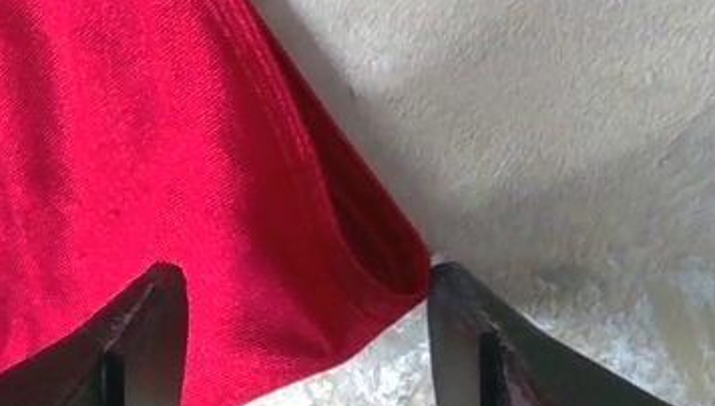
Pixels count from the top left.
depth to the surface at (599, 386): 9.3 centimeters
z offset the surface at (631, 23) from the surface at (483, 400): 2.6 centimeters
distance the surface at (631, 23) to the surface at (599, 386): 6.1 centimeters
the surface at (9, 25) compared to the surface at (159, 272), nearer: The surface at (159, 272)
